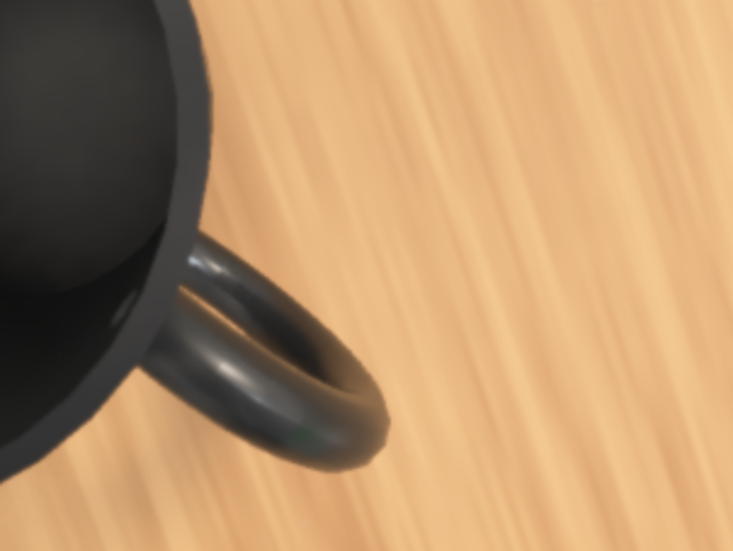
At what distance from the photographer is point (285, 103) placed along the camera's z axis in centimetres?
20.8

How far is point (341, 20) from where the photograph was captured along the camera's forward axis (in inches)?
8.14

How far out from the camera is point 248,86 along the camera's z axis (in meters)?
0.206

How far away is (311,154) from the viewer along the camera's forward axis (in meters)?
0.210
